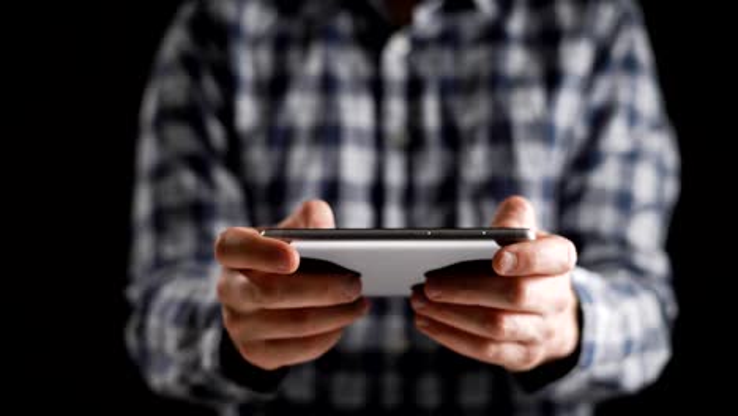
From the camera's point of view, is the white smartphone located at column 398, row 252 or pixel column 223, row 345 farther away?
pixel column 223, row 345
Pixel column 182, row 341 — depth?
75.2cm
Depth reading at pixel column 511, row 215?
59.8cm
the depth at pixel column 336, row 290?
55.5cm
Estimate, in the real 3D scene, the distance from pixel column 336, row 290 to the white smartphone located at column 398, row 252.
6.6cm
